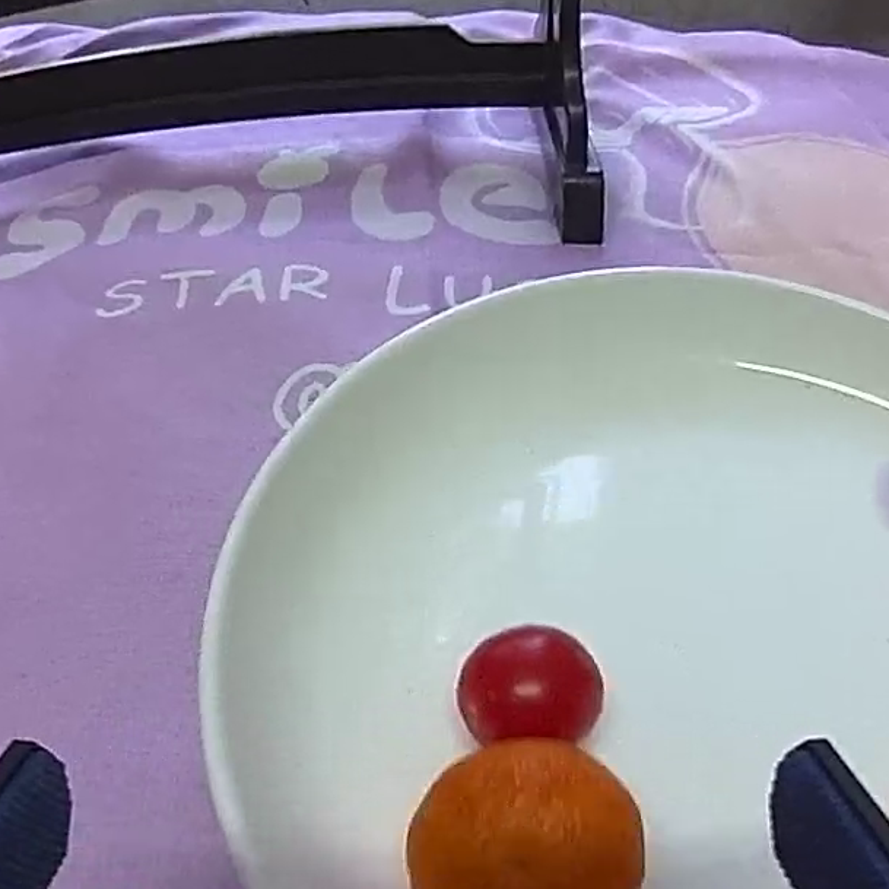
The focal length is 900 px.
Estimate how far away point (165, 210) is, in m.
0.358
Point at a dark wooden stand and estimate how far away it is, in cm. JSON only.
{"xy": [197, 57], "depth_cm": 35.9}
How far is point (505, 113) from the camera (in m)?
0.411
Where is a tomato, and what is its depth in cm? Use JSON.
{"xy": [529, 682], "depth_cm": 18.0}
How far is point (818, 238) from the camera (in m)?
0.330
